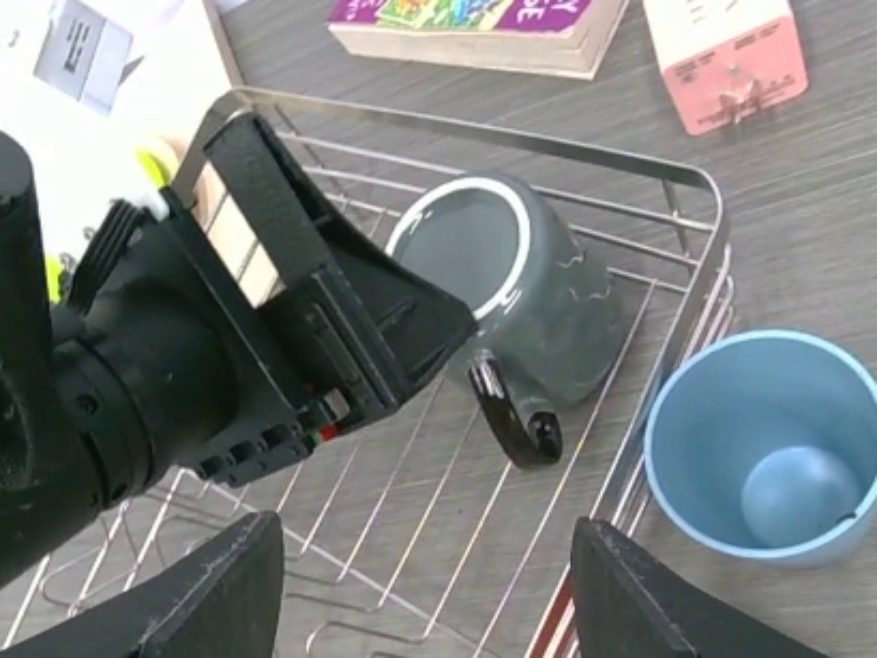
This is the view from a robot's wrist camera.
Query: If the light blue mug at (770, 427) is tapped gently on its right side as the camera sees it, so it shifts a bit, are the dark grey mug at (481, 234) and the light blue mug at (770, 427) closer together or further apart afterwards?
a) further apart b) closer together
Result: b
Query: If the goal is to get the light blue mug at (770, 427) farther from the photo's vertical midline, should I tap its right or left side?
a) right b) left
Result: b
